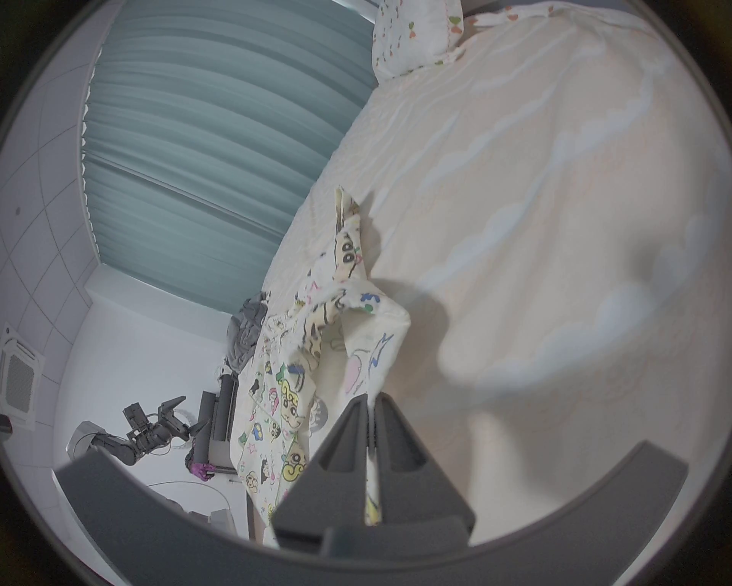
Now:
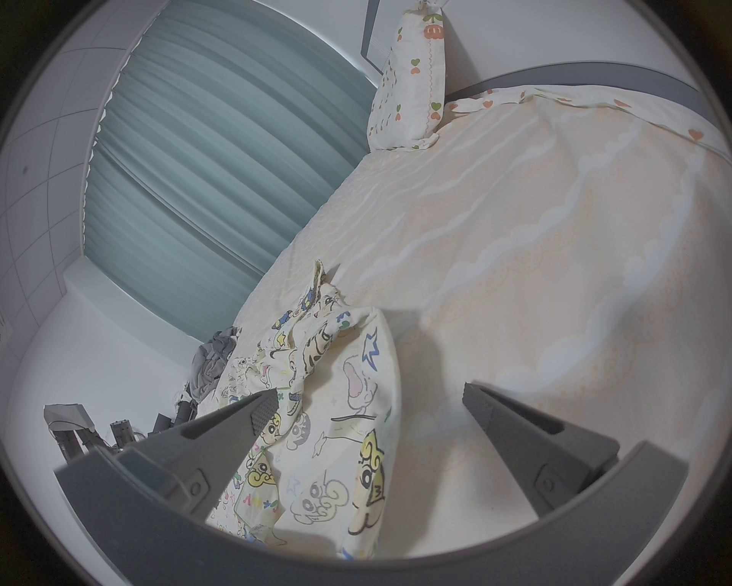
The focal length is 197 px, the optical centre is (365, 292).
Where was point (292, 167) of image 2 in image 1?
[295, 119]
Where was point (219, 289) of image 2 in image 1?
[242, 260]
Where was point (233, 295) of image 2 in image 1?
[257, 263]
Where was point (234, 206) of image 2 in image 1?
[241, 172]
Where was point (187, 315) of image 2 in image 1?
[216, 291]
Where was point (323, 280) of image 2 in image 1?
[360, 209]
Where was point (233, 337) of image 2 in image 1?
[264, 301]
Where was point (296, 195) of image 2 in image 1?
[304, 148]
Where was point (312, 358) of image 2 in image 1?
moved
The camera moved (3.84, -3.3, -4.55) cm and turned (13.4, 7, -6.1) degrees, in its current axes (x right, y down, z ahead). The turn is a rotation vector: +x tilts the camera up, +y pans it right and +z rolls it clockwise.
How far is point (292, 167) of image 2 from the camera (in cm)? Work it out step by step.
Same point in image 1: (295, 119)
Lens distortion: too large to triangulate
Depth by eye ≈ 119.5 cm
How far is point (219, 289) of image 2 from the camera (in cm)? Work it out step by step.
Same point in image 1: (242, 260)
Lens distortion: too large to triangulate
Depth by eye ≈ 172.8 cm
